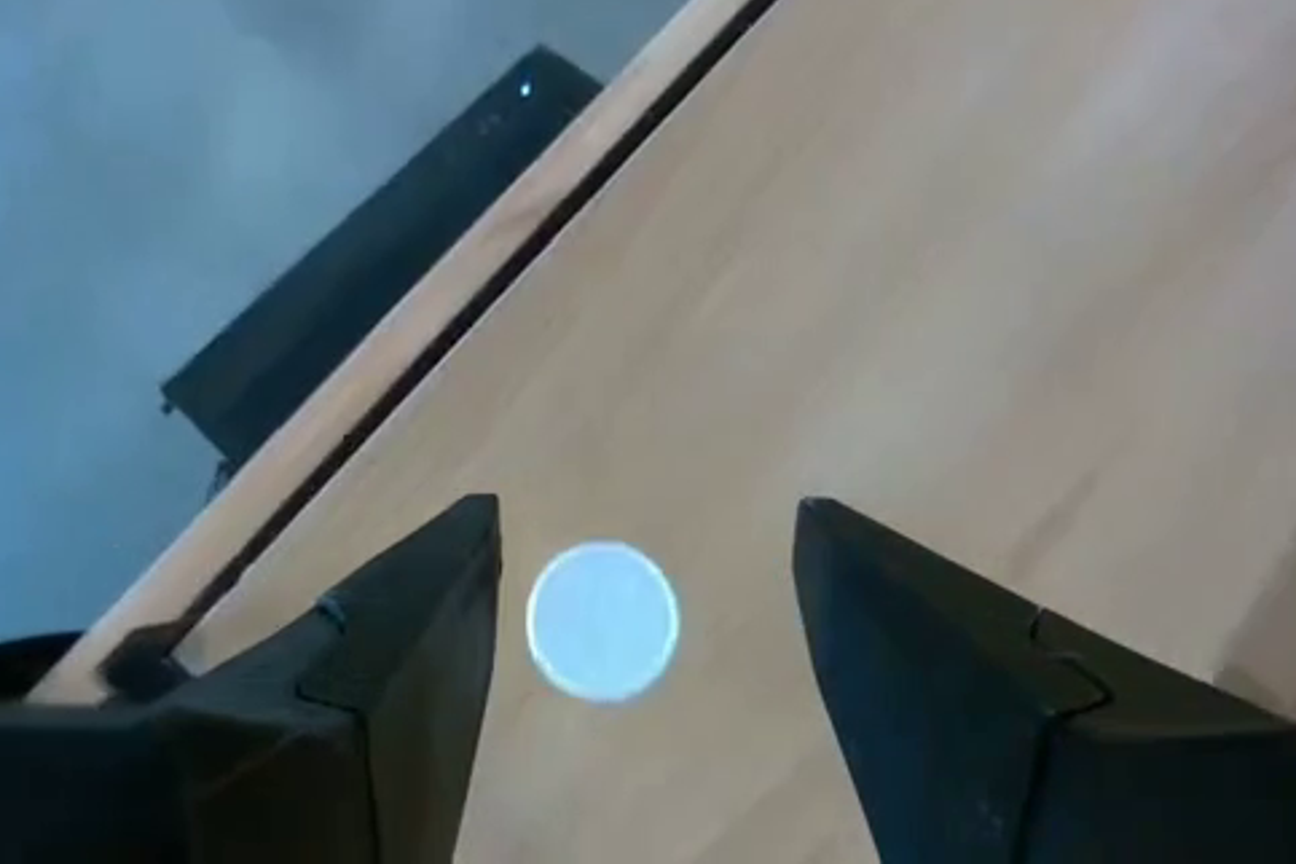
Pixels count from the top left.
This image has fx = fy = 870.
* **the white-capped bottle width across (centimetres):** 3
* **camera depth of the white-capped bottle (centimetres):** 15
